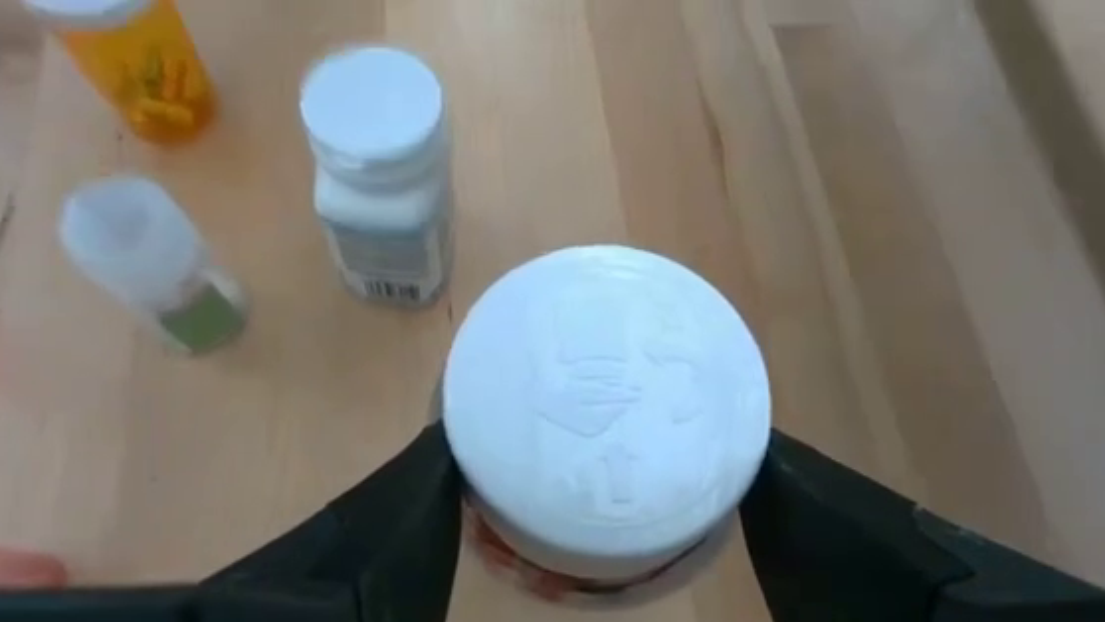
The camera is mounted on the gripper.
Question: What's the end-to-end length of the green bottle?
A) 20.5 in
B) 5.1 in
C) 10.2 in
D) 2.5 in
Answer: D)

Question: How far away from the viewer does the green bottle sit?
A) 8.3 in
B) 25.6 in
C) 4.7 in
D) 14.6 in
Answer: A)

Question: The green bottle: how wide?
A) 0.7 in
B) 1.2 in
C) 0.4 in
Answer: B)

